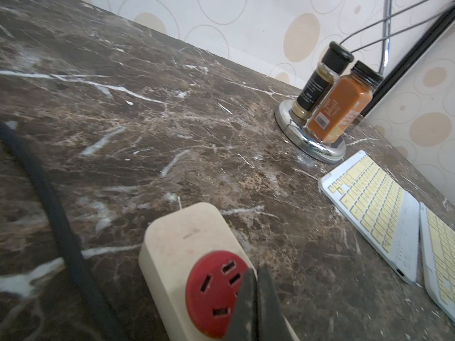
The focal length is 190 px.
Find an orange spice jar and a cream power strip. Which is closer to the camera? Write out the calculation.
Orange spice jar: pixel (347, 100), depth ≈ 25.9 cm
Cream power strip: pixel (192, 232), depth ≈ 10.7 cm
Comparison: 10.7 < 25.9
Answer: cream power strip
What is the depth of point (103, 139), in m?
0.15
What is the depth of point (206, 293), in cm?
8.7
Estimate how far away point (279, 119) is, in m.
0.33
